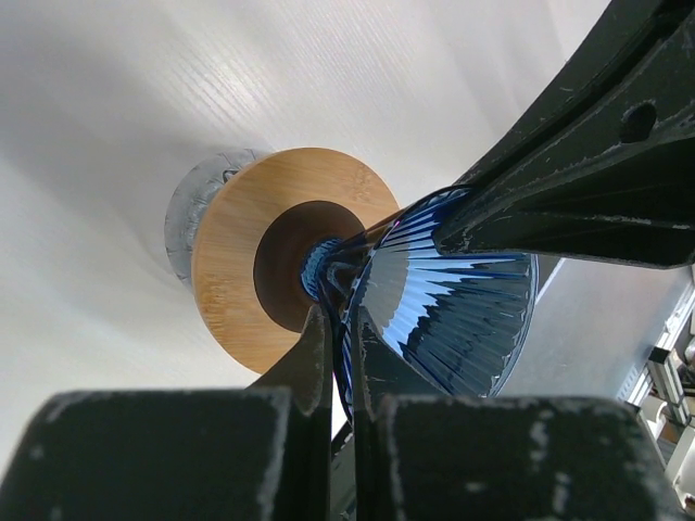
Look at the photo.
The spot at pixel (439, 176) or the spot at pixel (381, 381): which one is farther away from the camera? It would be the spot at pixel (439, 176).
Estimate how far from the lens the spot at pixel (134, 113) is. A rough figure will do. Around 25 centimetres.
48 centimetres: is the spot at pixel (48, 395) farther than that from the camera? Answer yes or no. no
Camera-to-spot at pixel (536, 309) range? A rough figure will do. The spot at pixel (536, 309) sits about 54 centimetres away.
